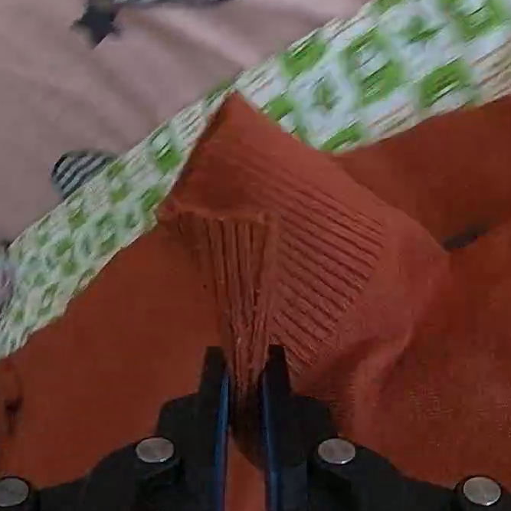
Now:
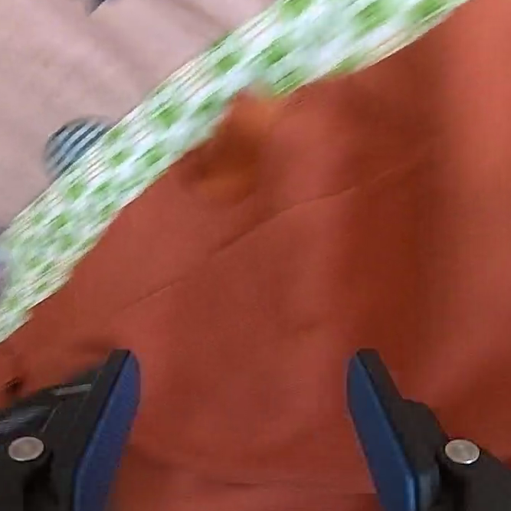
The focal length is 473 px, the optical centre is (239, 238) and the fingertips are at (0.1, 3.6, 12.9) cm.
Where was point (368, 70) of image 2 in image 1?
[374, 143]
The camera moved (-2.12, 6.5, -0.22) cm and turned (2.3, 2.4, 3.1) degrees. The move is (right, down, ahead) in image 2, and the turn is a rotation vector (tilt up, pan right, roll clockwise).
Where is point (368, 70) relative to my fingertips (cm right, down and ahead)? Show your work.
Same point in image 1: (374, 143)
Lens distortion: too large to triangulate
Depth ≈ 28.8 cm
Right of the camera ≈ 8.4 cm
Down from the camera ≈ -11.1 cm
Offset = (right, down, depth) − fingertips = (8.4, -11.1, 28.8) − (0.1, 3.6, 12.9) = (8.3, -14.7, 15.9) cm
Is that point where the fingertips would close? no
